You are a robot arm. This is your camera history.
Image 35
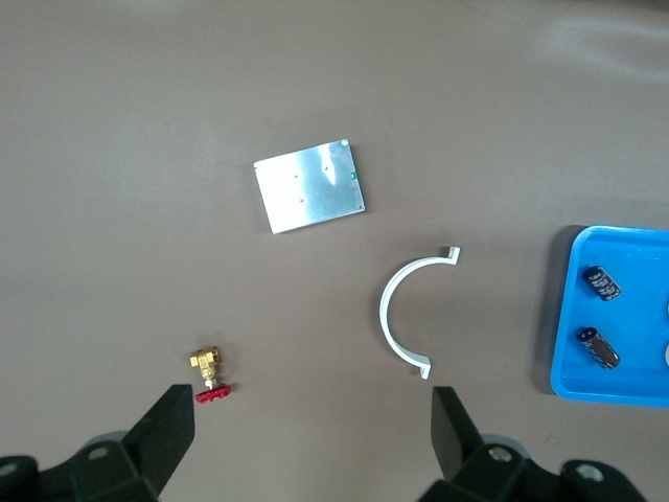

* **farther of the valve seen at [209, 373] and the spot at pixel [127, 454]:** The valve seen at [209, 373]
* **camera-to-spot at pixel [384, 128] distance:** 0.58 m
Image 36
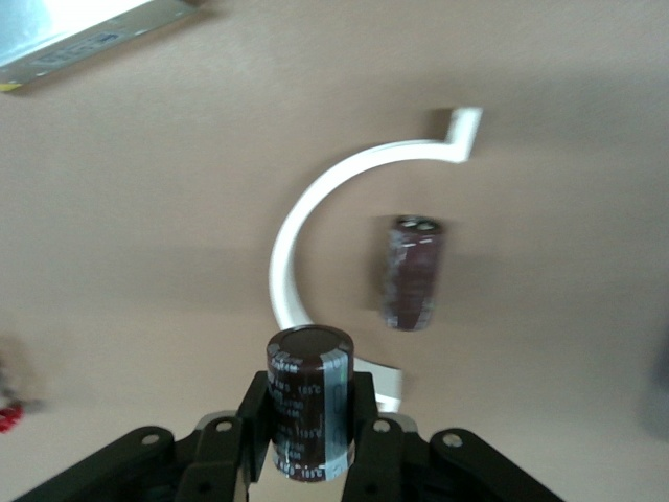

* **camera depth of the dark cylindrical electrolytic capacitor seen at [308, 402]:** 0.13 m
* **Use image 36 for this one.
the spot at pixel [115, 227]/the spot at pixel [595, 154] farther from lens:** The spot at pixel [115, 227]
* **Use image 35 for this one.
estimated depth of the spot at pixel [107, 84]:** 0.56 m
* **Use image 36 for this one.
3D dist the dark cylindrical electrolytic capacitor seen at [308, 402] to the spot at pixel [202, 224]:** 0.16 m
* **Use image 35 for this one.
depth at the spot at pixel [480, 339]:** 0.62 m
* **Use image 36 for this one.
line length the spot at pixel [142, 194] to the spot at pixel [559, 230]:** 0.25 m
